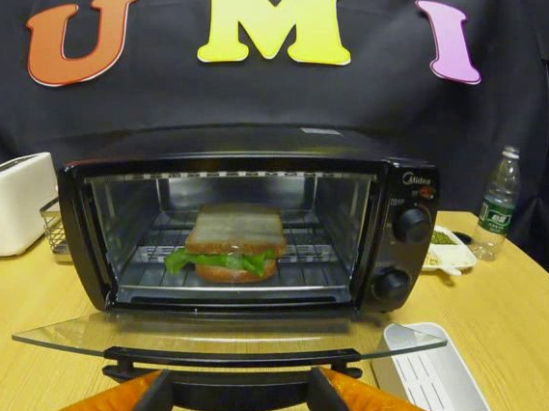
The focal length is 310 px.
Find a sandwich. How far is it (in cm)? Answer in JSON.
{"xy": [235, 240], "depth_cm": 28.9}
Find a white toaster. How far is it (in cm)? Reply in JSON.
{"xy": [4, 195], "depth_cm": 36.3}
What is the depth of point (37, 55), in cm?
47.3
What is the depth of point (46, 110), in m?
0.542
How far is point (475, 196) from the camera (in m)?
0.658
